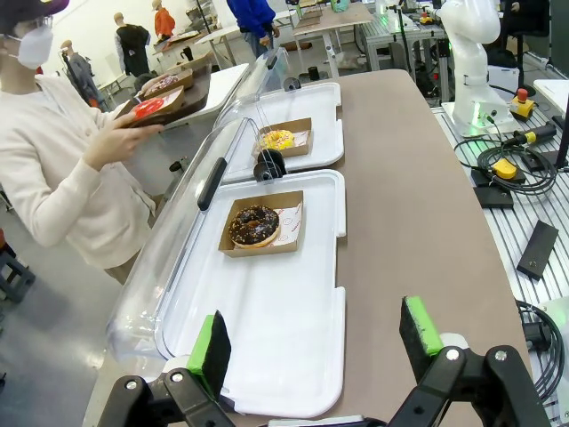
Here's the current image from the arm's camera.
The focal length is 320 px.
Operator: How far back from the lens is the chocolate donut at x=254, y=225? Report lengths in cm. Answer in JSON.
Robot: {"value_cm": 56.5}
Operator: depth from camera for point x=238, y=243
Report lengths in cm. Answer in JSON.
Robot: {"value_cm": 54.2}
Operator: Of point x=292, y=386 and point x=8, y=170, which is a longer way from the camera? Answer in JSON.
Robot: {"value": "point x=8, y=170"}
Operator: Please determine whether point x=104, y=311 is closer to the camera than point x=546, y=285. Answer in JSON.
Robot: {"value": false}
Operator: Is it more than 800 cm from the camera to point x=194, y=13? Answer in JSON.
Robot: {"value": false}
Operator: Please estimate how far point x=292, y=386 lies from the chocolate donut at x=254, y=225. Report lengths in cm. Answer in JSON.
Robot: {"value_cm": 28.7}
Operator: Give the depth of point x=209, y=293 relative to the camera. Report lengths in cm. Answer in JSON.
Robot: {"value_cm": 51.5}
